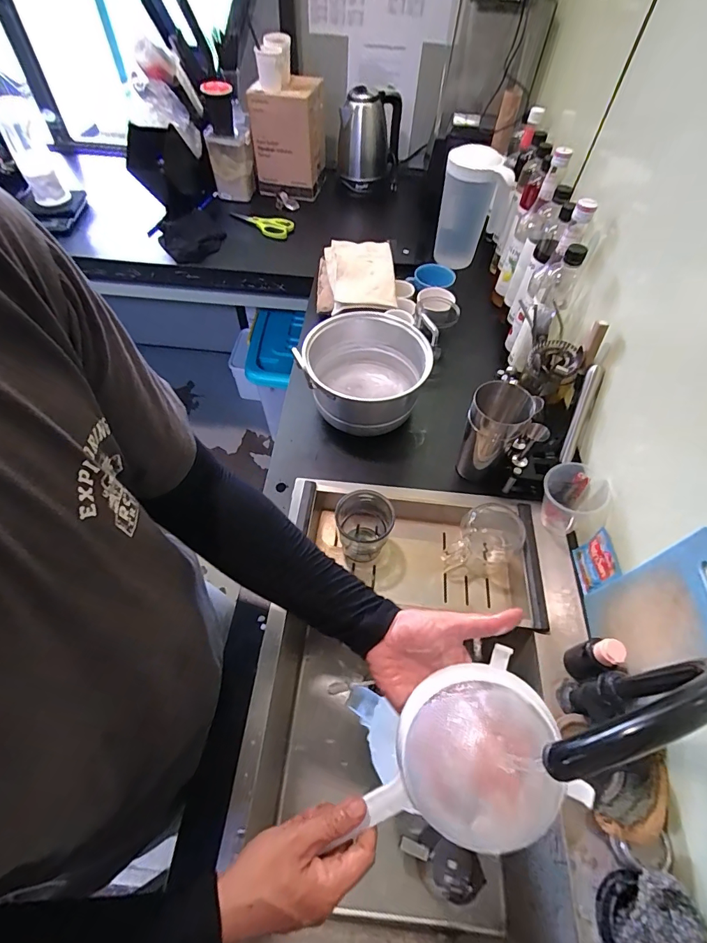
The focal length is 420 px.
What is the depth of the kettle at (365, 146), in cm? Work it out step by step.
Edges: (364, 85), (356, 193)
Real size ~ 31.3 cm
Apparent size = sqrt((364 - 356)**2 + (193 - 85)**2) = 108 px
Distance = focal length * real size / apparent size = 420 * 31.3 / 108 = 121.7 cm
